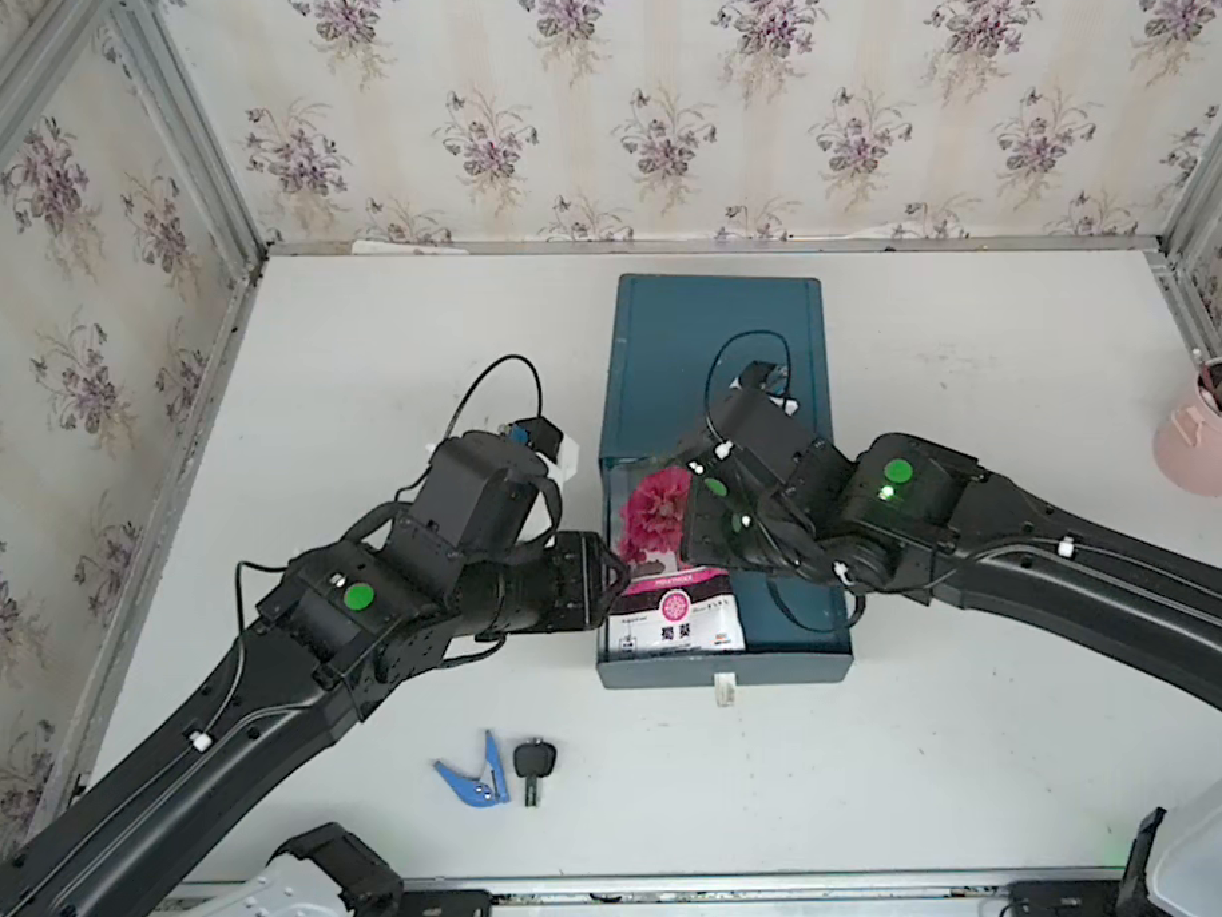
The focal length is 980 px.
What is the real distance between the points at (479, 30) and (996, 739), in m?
0.86
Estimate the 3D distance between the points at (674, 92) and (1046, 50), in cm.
41.5
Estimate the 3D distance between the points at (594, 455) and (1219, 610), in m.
0.46
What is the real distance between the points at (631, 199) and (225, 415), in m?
0.53
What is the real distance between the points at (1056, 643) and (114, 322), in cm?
92.6
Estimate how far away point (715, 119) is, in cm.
114.0
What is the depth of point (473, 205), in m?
1.21
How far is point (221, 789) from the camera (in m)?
0.45
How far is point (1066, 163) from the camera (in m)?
1.19
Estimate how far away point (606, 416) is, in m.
0.80
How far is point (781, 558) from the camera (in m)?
0.59
